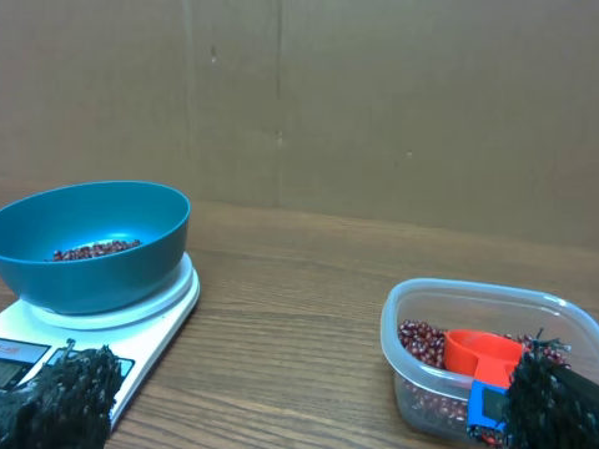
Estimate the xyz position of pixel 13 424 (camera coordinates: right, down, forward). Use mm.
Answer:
(-44, 31, 65)

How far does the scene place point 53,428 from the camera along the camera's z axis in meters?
0.07

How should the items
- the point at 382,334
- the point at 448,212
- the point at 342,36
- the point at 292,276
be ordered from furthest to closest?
the point at 448,212 → the point at 342,36 → the point at 292,276 → the point at 382,334

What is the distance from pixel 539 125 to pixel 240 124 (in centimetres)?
41.6

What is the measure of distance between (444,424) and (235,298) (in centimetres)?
24.1

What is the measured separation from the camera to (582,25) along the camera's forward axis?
460 millimetres

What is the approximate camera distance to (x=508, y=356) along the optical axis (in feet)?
0.99

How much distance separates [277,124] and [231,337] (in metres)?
0.34

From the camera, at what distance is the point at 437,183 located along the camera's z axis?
0.58m

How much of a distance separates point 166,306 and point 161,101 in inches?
14.96

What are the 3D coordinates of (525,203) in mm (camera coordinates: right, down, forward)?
(323, -29, 560)

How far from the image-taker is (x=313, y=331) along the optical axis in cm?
39.0

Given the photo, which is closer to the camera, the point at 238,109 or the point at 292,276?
the point at 292,276

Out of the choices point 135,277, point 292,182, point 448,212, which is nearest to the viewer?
point 135,277

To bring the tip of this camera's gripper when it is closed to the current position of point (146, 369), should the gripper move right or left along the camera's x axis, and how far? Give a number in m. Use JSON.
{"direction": "left", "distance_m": 0.123}

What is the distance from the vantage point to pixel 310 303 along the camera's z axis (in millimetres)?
429

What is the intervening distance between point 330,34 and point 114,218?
1.161 feet

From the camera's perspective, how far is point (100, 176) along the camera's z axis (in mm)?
713

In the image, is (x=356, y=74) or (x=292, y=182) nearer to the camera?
(x=356, y=74)

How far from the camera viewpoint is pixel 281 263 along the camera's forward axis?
1.640 ft

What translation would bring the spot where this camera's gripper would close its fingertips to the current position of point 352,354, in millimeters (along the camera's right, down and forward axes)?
(43, 82, 266)

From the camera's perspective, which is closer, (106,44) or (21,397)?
(21,397)

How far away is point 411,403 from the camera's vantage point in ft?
0.90

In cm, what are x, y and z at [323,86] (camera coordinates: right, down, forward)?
(3.4, -19.2, 56.1)

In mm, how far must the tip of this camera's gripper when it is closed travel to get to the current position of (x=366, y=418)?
239

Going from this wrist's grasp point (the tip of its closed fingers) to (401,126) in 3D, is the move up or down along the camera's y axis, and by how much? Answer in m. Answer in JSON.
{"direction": "up", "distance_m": 0.171}

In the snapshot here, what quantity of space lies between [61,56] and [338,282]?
552 millimetres
